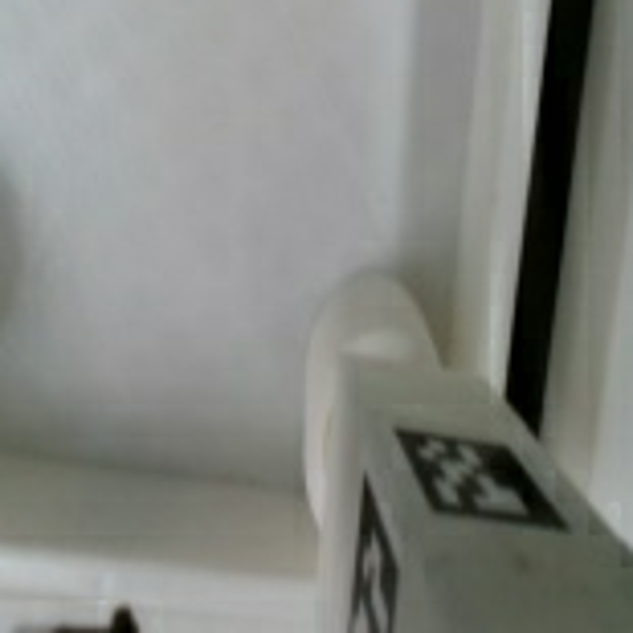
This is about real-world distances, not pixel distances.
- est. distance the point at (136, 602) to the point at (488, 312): 89mm
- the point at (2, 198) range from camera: 158mm
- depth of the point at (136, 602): 147mm
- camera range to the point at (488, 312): 152mm
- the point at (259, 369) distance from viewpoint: 165mm
